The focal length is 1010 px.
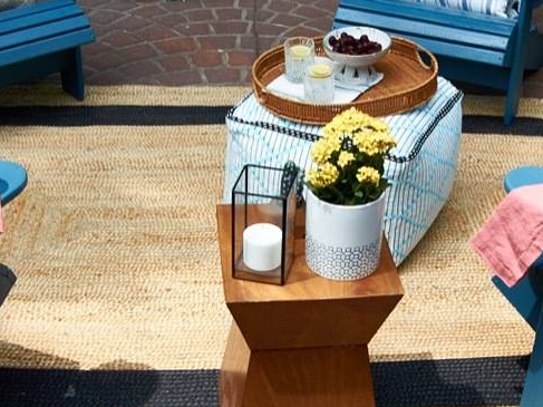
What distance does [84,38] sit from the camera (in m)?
3.75

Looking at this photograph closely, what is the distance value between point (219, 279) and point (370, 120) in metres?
0.97

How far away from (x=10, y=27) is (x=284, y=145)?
4.36 feet

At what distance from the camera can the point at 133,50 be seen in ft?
14.4

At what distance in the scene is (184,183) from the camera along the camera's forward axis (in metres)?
3.49

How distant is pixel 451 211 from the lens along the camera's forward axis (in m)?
3.34

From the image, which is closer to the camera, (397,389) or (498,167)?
(397,389)

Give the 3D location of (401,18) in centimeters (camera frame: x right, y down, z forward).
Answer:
(49, -70, 379)

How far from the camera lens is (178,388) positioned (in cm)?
259

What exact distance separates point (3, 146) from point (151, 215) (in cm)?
74

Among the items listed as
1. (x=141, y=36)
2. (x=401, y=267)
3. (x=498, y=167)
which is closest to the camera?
(x=401, y=267)

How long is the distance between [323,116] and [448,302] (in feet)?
2.12

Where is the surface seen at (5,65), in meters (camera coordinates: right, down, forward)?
(-0.96, -0.50, 3.62)

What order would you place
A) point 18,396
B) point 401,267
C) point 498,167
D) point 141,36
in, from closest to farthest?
1. point 18,396
2. point 401,267
3. point 498,167
4. point 141,36

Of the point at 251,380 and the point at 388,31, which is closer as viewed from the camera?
the point at 251,380

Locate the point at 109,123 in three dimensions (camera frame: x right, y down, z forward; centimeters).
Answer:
(-62, -31, 385)

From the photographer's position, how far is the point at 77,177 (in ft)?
11.5

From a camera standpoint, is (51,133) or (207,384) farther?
(51,133)

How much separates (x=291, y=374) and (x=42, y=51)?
1963 mm

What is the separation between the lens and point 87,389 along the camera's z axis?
2588 millimetres

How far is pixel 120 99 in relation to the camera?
4005mm

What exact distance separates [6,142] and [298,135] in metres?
1.31

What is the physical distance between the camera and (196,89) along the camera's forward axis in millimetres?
4057
